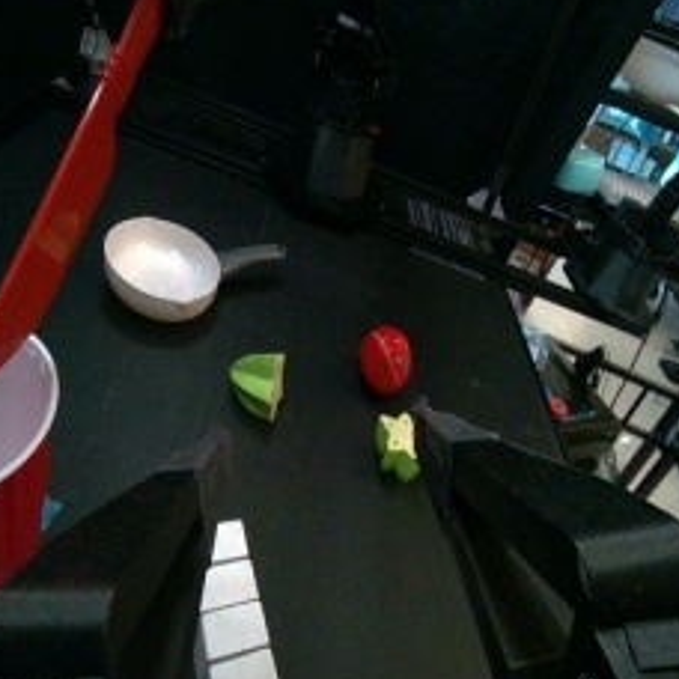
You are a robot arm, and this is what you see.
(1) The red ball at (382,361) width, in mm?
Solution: approximately 50 mm
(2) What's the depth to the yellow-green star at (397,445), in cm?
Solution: approximately 43.5 cm
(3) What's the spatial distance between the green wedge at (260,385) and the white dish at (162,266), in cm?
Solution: approximately 19.3 cm
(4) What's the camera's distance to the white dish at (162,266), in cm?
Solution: approximately 53.8 cm
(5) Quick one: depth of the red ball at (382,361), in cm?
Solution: approximately 49.1 cm
